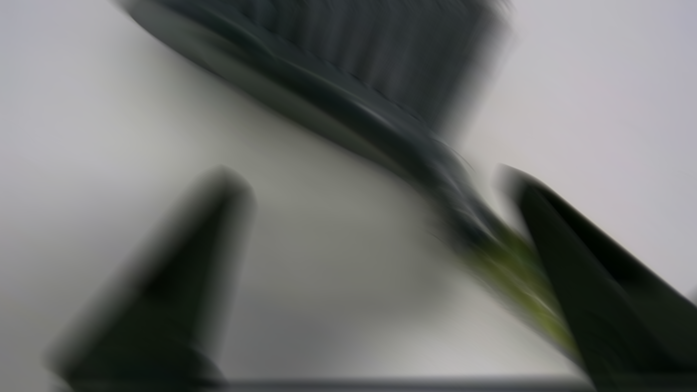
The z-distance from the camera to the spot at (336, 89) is 11.1 cm.
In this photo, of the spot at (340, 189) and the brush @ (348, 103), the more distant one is the spot at (340, 189).
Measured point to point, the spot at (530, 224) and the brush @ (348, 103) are 6.8 cm apart.
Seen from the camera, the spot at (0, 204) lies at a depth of 14.8 cm.
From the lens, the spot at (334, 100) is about 11.2 cm away.
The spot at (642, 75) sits 16.8 cm from the camera.
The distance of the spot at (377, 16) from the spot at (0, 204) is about 17.3 cm.
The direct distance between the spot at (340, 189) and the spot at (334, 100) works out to 5.1 cm.
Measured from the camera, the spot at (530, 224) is 10.8 cm away.
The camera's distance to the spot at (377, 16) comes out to 11.5 cm.
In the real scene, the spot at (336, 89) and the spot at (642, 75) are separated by 15.8 cm, point to point.
